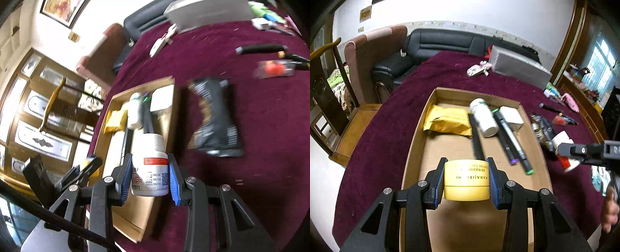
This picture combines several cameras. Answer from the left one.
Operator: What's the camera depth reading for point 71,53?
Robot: 75.8 in
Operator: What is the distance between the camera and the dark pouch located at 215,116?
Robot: 5.2 in
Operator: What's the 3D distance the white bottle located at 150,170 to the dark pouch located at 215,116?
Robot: 4.0 in
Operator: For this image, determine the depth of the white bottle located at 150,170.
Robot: 3.8 in
